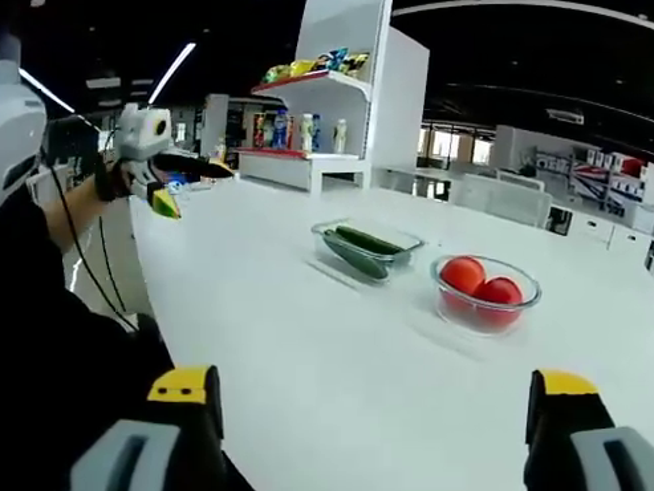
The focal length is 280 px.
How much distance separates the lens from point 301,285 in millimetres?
443

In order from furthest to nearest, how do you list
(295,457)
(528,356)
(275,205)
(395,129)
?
(395,129) > (275,205) > (528,356) > (295,457)

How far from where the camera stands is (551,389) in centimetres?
6.7

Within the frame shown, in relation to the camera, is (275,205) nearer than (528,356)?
No

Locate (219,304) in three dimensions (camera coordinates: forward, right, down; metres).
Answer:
(0.379, -0.158, 0.084)

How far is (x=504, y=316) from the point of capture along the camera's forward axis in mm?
306

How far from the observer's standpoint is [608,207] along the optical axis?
4.282 meters

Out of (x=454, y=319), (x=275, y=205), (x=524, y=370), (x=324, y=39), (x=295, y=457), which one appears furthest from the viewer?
(x=324, y=39)

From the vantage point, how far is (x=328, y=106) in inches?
54.46

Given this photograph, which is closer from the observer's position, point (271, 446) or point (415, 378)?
point (271, 446)

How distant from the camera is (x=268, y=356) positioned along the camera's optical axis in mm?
291

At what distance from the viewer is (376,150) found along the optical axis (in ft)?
9.825

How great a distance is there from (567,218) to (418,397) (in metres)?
2.591

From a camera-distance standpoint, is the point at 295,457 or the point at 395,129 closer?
the point at 295,457

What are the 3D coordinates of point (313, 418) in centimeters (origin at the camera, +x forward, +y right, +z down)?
(21.6, -1.8, 15.4)

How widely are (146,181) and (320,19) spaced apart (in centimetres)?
169.2

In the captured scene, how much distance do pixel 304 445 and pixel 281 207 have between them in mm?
799

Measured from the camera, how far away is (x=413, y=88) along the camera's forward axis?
3112 mm

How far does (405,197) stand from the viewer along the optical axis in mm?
1250

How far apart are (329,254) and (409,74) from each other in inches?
133.42

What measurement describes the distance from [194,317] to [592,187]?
7.979 metres

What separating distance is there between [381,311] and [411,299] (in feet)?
0.211

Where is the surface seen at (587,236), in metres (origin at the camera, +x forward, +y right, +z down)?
(1.511, 2.047, -0.056)
